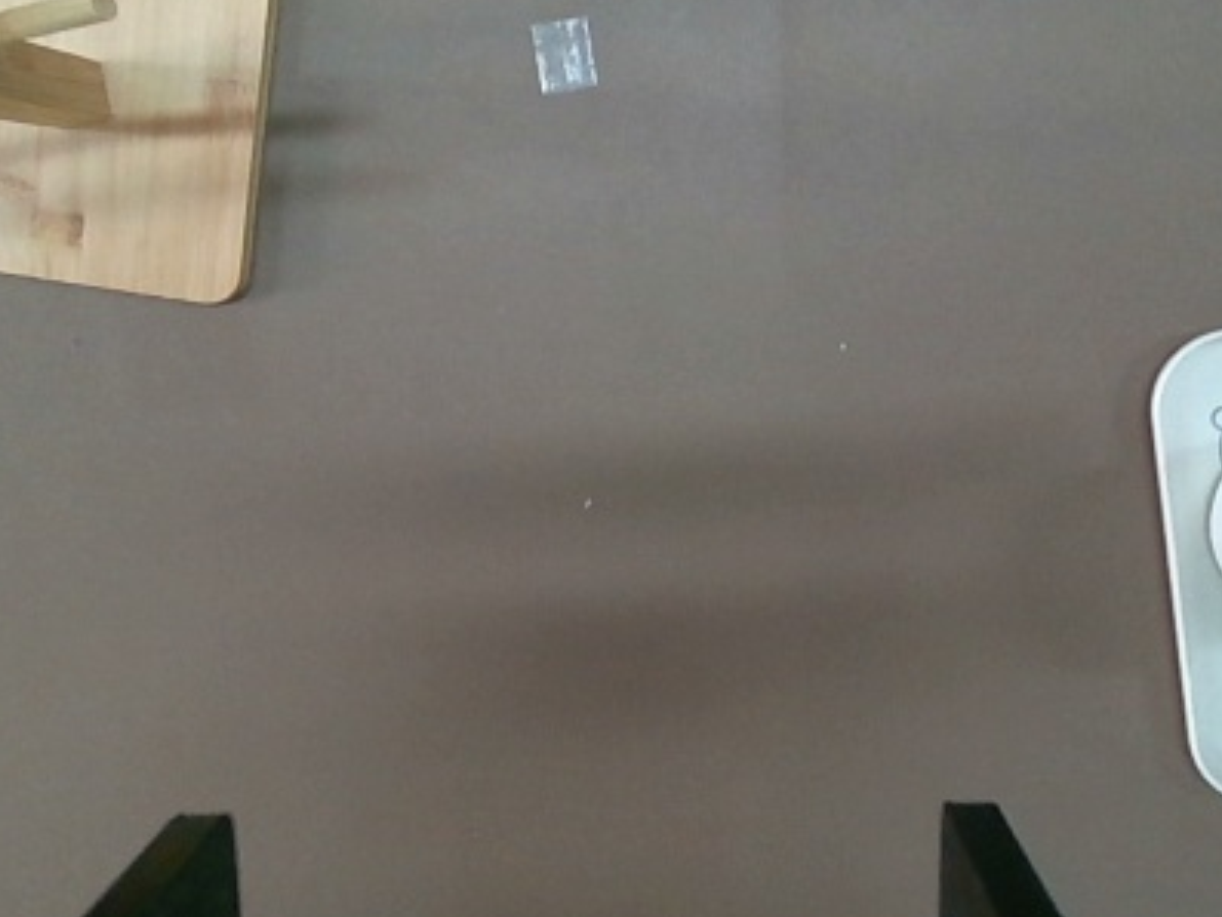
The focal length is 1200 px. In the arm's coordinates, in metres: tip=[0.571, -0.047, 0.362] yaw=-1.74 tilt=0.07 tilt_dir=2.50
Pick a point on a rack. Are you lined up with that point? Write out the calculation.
Rack: pixel (78, 96)
Going straight down, the gripper lands at: (674, 403)
Error right in the picture ≈ -0.243 m
Error up in the picture ≈ 0.135 m
Picture right, in the arm's axes = (cos(yaw), sin(yaw)) = (cos(-1.74), sin(-1.74)) = (-0.168, -0.986)
Picture up, in the arm's axes = (-sin(yaw), cos(yaw)) = (0.986, -0.168)
Move = error right × picture right + error up × picture up = -0.243 × (-0.168, -0.986) + 0.135 × (0.986, -0.168) = (0.174, 0.217) m
Target = tip + move = (0.571, -0.047) + (0.174, 0.217) = (0.745, 0.170) m
Distance to move = √(0.174² + 0.217²) = 0.278 m
Lined up (within 0.02 m)? 0.278 ≥ 0.02, so no
